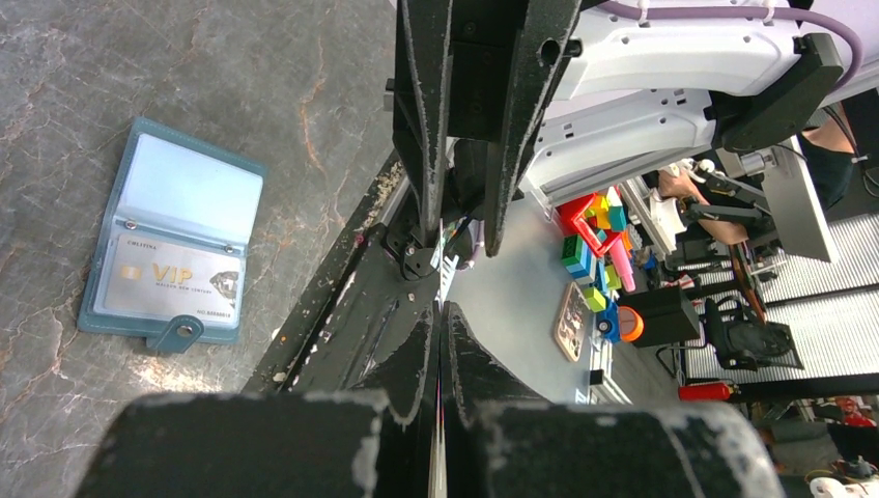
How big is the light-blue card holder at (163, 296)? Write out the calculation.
True size ≈ 16.1 cm
Opposite edges: (152, 347), (205, 144)
Apparent size = √((205 − 152)² + (347 − 144)²) = 210 px
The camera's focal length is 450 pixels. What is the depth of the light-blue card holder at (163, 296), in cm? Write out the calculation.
Distance = focal length × true size / apparent size = 450 × 16.1 / 210 = 34.5 cm
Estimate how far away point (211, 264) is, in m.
0.354
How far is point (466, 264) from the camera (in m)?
0.622
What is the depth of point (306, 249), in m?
0.438
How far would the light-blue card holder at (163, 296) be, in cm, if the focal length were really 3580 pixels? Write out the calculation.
Distance = focal length × true size / apparent size = 3580 × 16.1 / 210 = 274.5 cm
